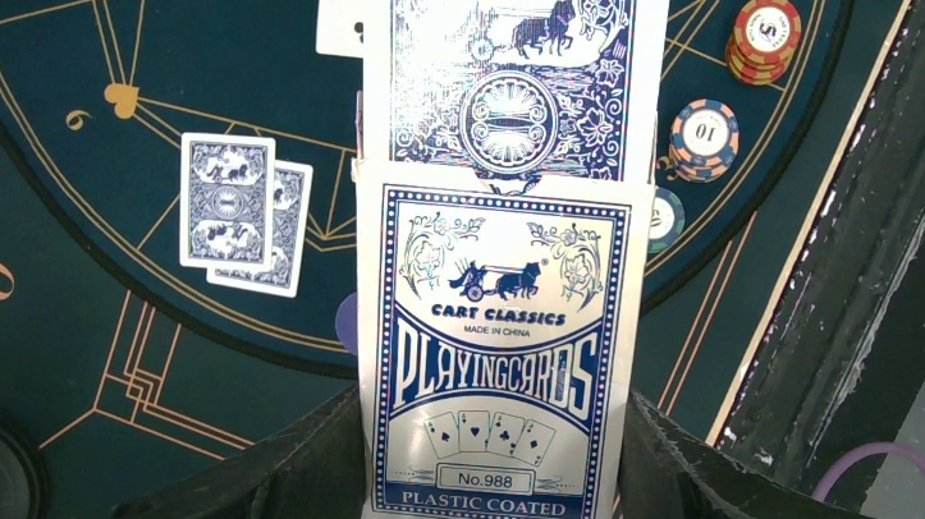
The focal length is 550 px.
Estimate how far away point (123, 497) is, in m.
0.392
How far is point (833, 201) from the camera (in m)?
0.361
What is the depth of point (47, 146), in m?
0.361
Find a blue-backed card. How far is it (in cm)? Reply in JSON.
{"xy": [225, 174], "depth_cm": 36.0}
